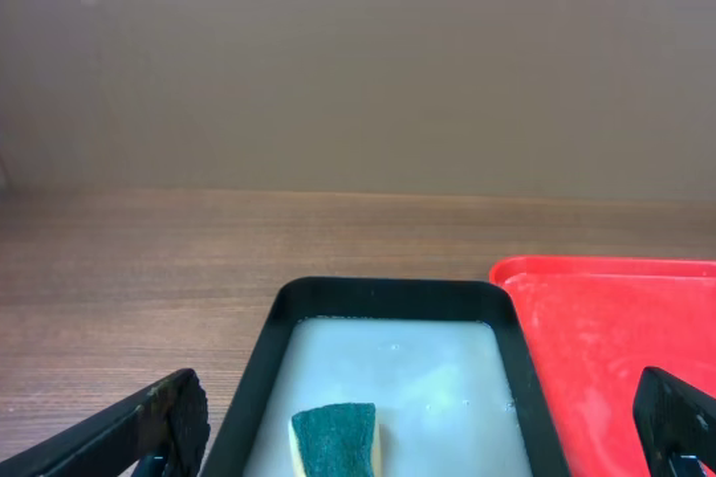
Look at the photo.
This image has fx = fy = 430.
> How far is it, along the gripper's heading, from the fingertips to the red tray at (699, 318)?
The red tray is 256 millimeters ahead.
> Please report the left/right offset of the red tray from the gripper.
260 millimeters right.
